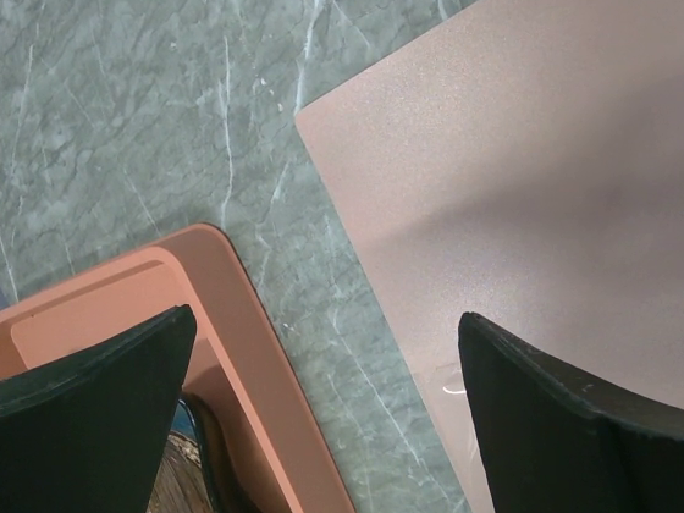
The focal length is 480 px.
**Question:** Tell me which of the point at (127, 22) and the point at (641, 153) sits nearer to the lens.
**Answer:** The point at (641, 153).

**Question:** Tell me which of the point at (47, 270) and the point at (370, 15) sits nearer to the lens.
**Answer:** The point at (370, 15).

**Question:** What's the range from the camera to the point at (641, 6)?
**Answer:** 175 millimeters.

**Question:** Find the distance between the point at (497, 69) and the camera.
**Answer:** 199 millimeters.

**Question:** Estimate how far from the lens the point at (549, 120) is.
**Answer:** 196 millimeters.

